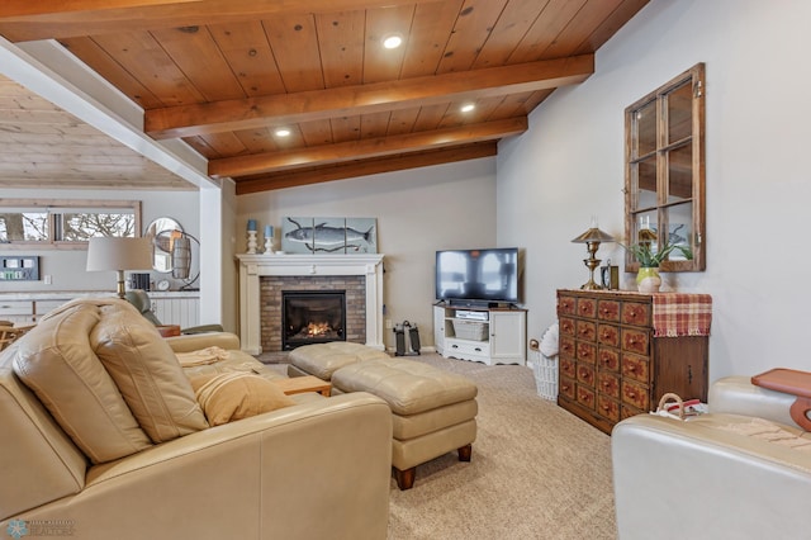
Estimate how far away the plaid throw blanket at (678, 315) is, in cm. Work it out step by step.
Endpoints: (652, 314), (712, 314)
Physical size: about 35.9 cm
Apparent size = 712 - 652 = 60 px
Focal length: about 390 px
Distance from the camera = focal length * physical size / apparent size = 390 * 35.9 / 60 = 233.3 cm
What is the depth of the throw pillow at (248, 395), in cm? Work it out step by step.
Endpoints: (198, 404), (276, 383)
Physical size: about 27.5 cm
Apparent size = sqrt((276 - 198)^2 + (404 - 383)^2) = 81 px
Distance from the camera = focal length * physical size / apparent size = 390 * 27.5 / 81 = 132.4 cm
